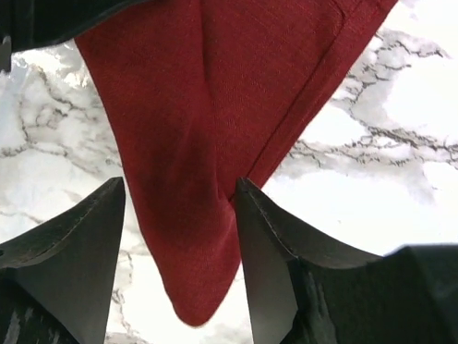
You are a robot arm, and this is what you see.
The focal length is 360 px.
Are you pointing at the dark red napkin @ (212,74) closely enough that the miss is under 2.9cm?

Yes

What forward distance along the approach axis separates the fingertips from the dark red napkin @ (212,74)?

6.4cm from the fingertips.

